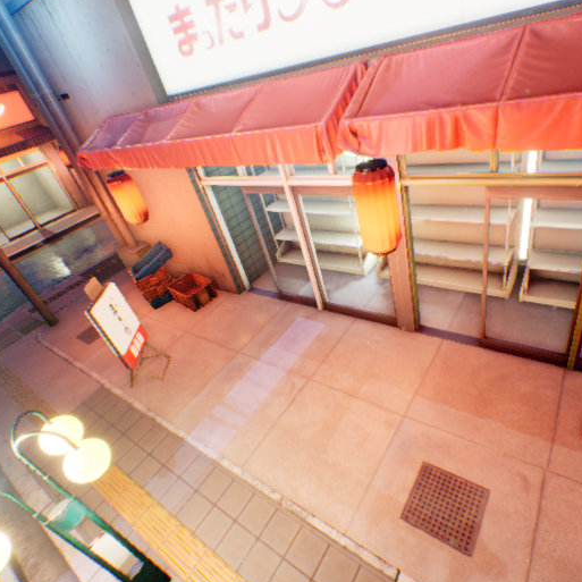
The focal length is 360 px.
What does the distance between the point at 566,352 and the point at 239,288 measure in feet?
19.0

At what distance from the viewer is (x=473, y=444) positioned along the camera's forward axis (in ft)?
13.0

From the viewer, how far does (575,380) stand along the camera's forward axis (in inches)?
166

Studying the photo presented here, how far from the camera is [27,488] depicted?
17.2 feet

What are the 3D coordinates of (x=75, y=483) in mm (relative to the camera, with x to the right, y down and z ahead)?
(-2854, 2571, 5081)

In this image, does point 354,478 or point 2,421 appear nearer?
point 354,478

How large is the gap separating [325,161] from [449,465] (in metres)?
3.45

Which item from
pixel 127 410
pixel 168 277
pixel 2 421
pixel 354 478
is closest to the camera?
pixel 354 478

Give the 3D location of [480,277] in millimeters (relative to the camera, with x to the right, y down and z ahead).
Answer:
(3272, -233, 6046)

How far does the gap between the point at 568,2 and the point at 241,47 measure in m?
3.52

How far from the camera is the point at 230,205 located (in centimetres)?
731

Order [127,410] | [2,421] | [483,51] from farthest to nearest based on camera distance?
[2,421], [127,410], [483,51]

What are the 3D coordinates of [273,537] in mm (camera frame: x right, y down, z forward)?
(-163, 2544, 3814)

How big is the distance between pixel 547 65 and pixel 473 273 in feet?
14.0

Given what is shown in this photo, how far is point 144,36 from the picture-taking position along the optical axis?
5.51 metres

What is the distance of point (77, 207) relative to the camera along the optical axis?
18024mm

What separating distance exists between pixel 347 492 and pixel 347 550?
537mm

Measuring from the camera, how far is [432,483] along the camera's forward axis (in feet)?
12.4

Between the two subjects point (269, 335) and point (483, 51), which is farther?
point (269, 335)

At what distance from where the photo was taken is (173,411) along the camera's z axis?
18.6 feet

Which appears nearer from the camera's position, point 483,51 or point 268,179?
point 483,51

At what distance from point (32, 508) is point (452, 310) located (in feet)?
18.1

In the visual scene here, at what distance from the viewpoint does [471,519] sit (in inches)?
135
